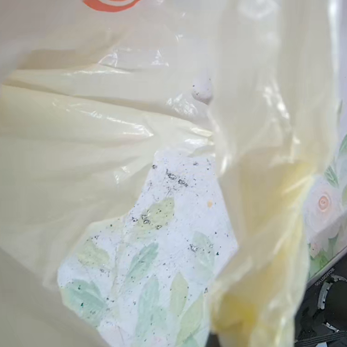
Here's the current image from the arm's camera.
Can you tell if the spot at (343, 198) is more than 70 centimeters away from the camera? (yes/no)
No.
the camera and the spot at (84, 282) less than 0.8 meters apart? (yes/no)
Yes.
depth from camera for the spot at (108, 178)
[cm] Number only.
34.4
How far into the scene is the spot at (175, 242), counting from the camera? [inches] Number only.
14.9
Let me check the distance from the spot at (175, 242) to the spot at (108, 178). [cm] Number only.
10.3
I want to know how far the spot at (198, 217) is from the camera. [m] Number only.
0.387
